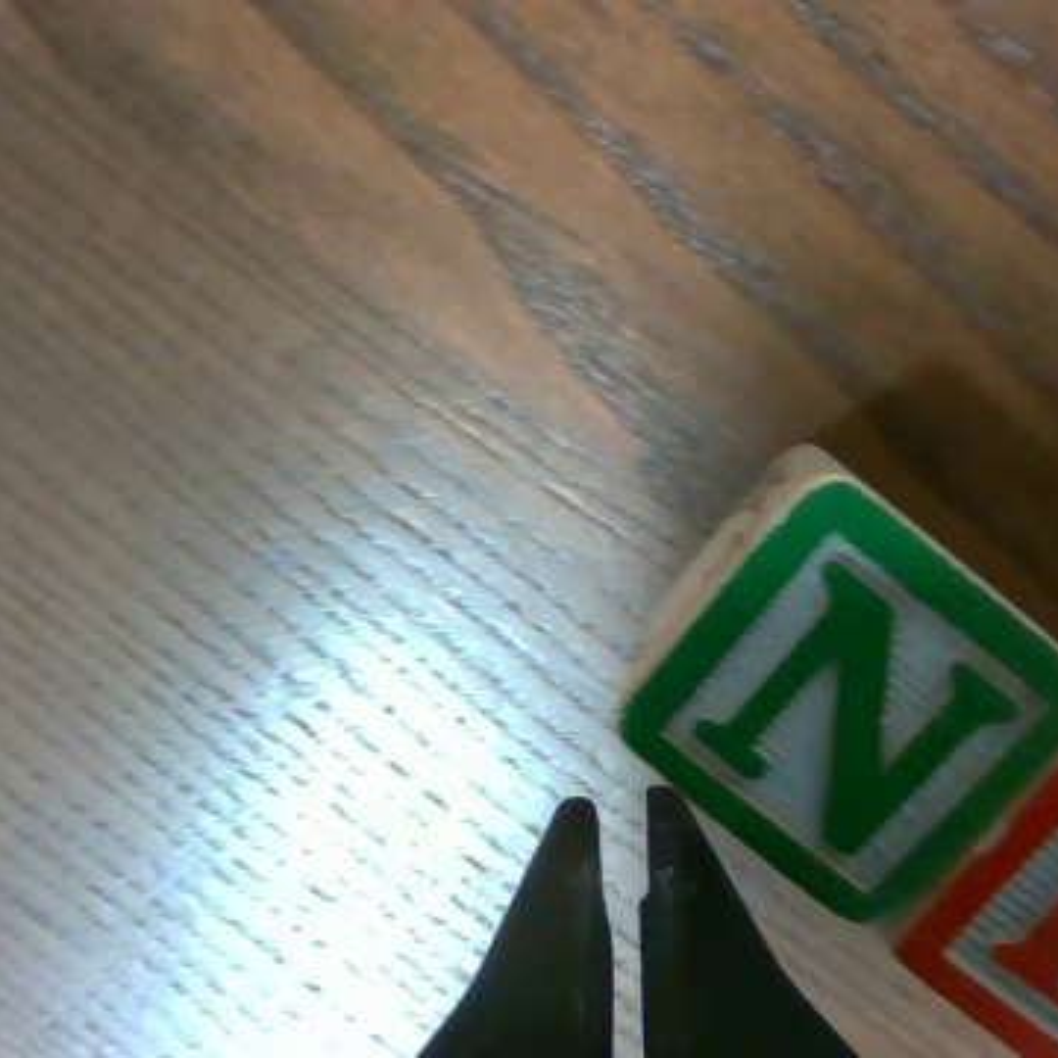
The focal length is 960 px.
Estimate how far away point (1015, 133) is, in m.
0.098
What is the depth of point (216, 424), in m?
0.115
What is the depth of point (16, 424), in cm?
11.9
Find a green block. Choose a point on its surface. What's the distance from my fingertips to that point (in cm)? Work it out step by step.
Where the fingertips would meet: pixel (591, 875), depth ≈ 9.5 cm
Green block: pixel (859, 703), depth ≈ 7.9 cm
Ahead = object depth − fingertip depth = 7.9 − 9.5 = -1.6 cm
Right of the fingertips ≈ 2.2 cm
Down from the fingertips ≈ -2.0 cm
Distance = √(ahead² + right² + down²) = √((-1.6)² + 2.2² + (-2.0)²) = 3.4 cm
